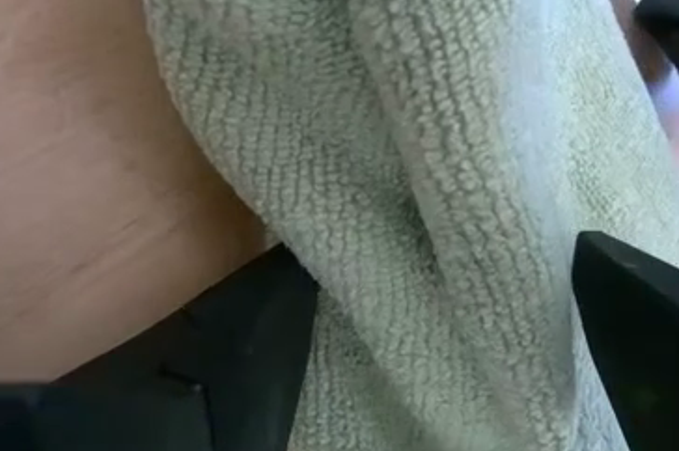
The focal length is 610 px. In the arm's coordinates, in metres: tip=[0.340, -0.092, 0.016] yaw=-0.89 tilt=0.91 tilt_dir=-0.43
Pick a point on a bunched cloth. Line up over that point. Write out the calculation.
Bunched cloth: pixel (415, 172)
Where the gripper would land: (437, 263)
Offset right in the image ~ -0.020 m
Offset up in the image ~ 0.016 m
Image right, in the arm's axes = (cos(yaw), sin(yaw)) = (cos(-0.89), sin(-0.89)) = (0.629, -0.777)
Image up, in the arm's axes = (-sin(yaw), cos(yaw)) = (0.777, 0.629)
Move = offset right * image right + offset up * image up = -0.020 * (0.629, -0.777) + 0.016 * (0.777, 0.629) = (0.000, 0.026) m
Target = tip + move = (0.340, -0.092) + (0.000, 0.026) = (0.340, -0.066) m
Length of the move = sqrt(0.000**2 + 0.026**2) = 0.026 m
Lined up already (within 0.02 m)? 0.026 >= 0.02, so no
